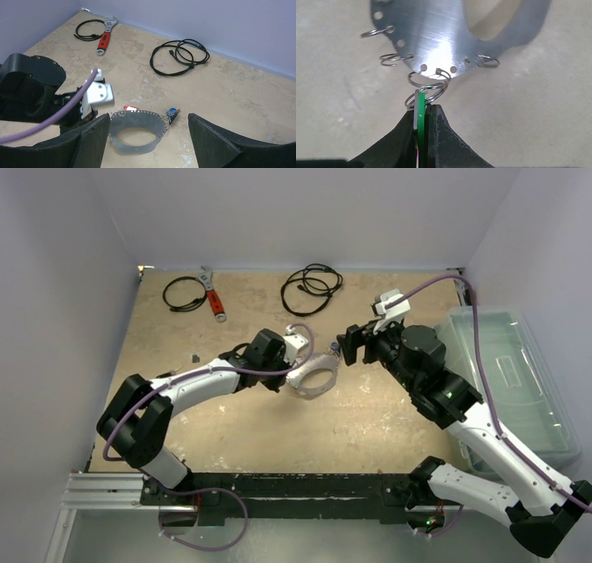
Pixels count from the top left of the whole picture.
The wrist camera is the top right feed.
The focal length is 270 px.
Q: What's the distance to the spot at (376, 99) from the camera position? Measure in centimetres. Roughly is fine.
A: 20 cm
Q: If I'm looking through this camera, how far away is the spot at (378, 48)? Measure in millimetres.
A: 192 mm
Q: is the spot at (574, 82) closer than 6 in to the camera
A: No
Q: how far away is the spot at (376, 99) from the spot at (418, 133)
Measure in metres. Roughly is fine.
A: 0.10 m
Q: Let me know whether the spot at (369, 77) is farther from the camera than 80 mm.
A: Yes
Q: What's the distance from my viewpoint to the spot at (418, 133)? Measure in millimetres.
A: 113 mm
